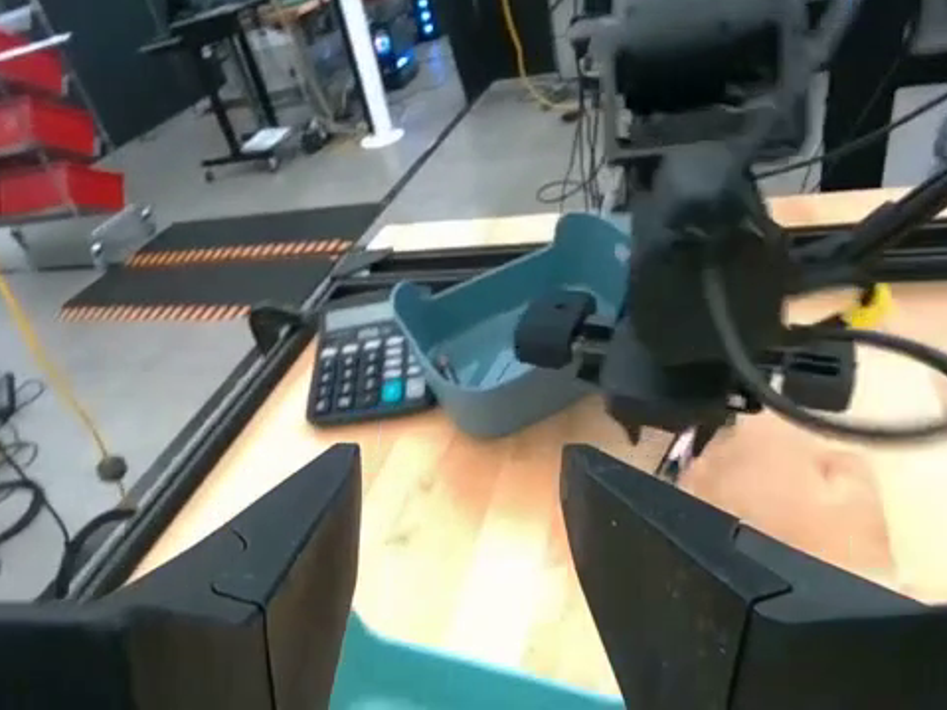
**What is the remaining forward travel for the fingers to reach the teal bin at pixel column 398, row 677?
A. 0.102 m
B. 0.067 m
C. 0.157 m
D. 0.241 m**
C

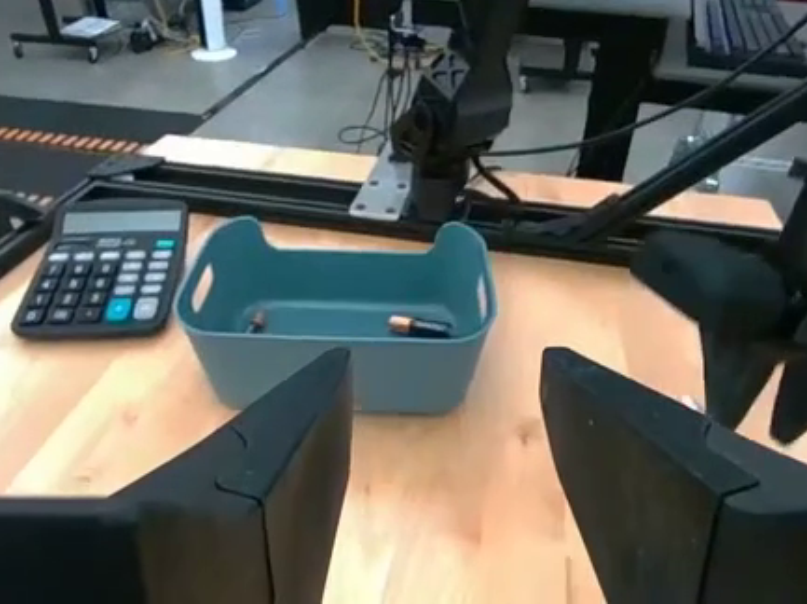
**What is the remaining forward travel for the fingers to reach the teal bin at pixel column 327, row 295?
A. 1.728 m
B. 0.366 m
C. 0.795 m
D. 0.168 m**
B

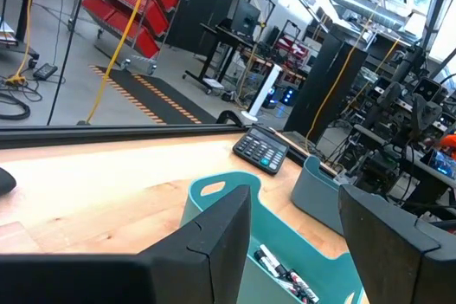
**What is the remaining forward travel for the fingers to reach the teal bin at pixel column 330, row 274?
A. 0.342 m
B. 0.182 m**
B

